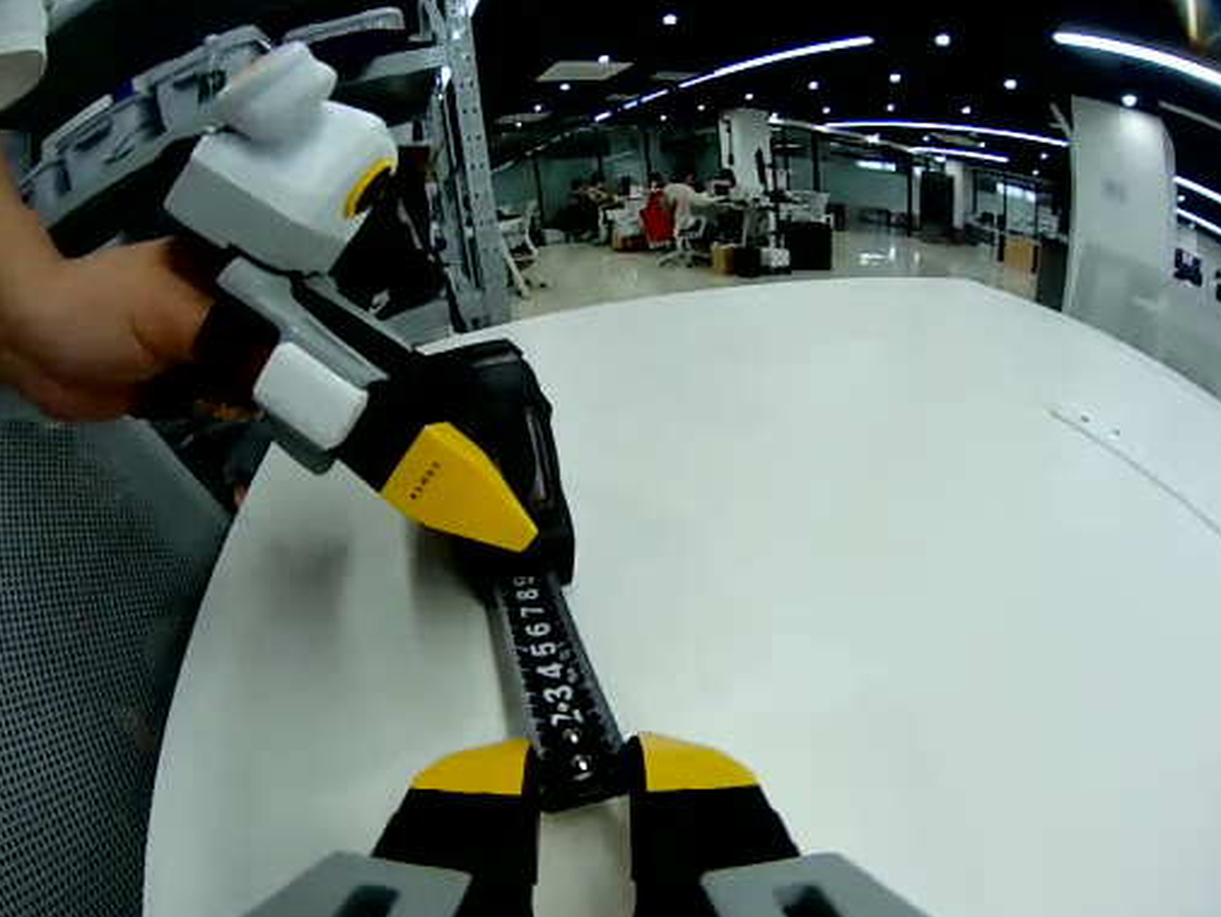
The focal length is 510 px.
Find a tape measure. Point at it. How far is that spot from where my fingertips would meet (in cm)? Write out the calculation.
Where the fingertips would meet: at (602, 731), depth ≈ 12.5 cm
Tape measure: at (570, 727), depth ≈ 12.4 cm
Ahead = object depth - fingertip depth = 12.4 - 12.5 = -0.1 cm
Right of the fingertips ≈ -0.8 cm
Down from the fingertips ≈ -0.2 cm
Straight-line distance = sqrt(ahead^2 + right^2 + down^2) = sqrt((-0.1)^2 + (-0.8)^2 + (-0.2)^2) = 0.8 cm
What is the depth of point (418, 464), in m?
0.15
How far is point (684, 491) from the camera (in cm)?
24.3
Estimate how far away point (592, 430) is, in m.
0.31
